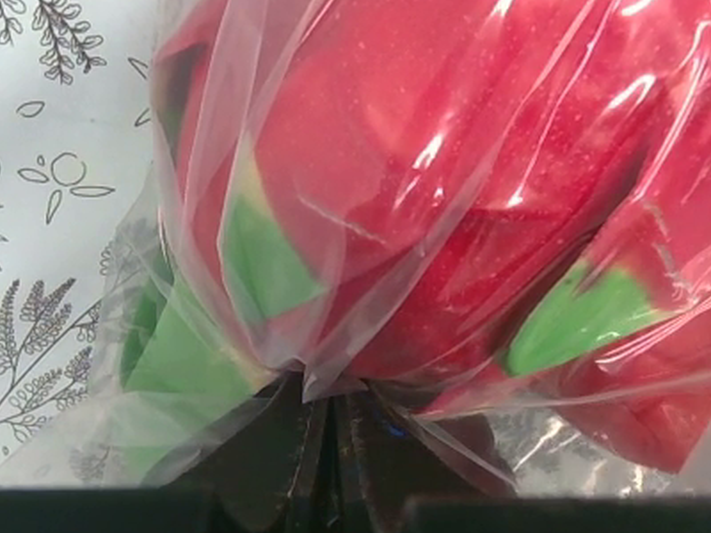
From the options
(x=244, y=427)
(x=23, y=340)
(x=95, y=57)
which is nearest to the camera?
(x=244, y=427)

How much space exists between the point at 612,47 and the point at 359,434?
7.4cm

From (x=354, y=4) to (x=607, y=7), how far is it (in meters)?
0.040

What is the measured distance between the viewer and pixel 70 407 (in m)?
0.191

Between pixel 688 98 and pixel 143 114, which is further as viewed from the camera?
pixel 143 114

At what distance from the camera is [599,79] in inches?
4.53

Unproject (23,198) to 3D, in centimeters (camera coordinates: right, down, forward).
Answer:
(-8.1, -1.7, 16.8)

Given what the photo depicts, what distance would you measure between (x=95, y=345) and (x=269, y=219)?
0.093 metres

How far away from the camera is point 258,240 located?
117 millimetres

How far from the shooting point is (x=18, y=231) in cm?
17.1

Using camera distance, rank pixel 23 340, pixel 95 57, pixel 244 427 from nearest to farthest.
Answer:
1. pixel 244 427
2. pixel 95 57
3. pixel 23 340

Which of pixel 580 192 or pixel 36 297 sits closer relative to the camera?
pixel 580 192

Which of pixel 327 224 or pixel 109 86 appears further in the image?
pixel 109 86

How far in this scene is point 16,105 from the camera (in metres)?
0.160

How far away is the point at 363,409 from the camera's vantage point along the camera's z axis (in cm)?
10.8

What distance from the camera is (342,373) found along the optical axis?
0.124 m

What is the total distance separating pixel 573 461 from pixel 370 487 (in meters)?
0.157

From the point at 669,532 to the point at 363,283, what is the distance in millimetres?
84

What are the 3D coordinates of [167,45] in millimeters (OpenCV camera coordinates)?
(-40, -47, 148)

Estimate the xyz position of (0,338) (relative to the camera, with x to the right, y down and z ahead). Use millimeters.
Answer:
(-94, 19, 181)

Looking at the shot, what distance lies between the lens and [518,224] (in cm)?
11.8

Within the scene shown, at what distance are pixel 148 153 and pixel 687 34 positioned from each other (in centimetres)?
11.7

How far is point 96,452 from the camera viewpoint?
196mm
